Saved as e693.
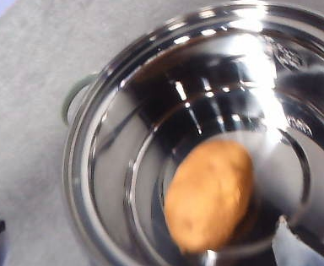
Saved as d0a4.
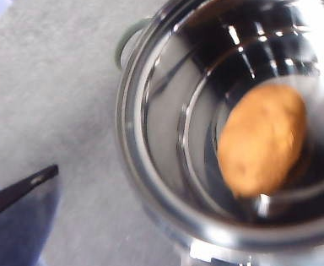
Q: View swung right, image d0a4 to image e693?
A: Yes
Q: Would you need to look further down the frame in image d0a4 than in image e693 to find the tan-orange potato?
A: No
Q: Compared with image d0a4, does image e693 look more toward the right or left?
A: Right
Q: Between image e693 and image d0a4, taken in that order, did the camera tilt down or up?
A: Down
